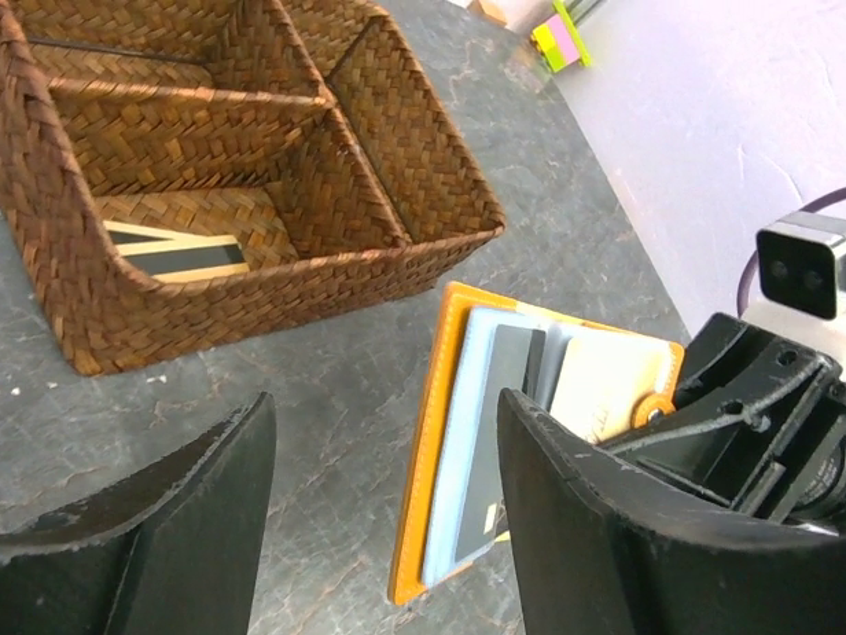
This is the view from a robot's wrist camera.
What's the fingertip-to-target distance if the target is the brown woven tray at column 155, row 116?
(1) 7.6 inches
(2) 3.1 inches
(3) 11.9 inches
(4) 4.8 inches
Answer: (1)
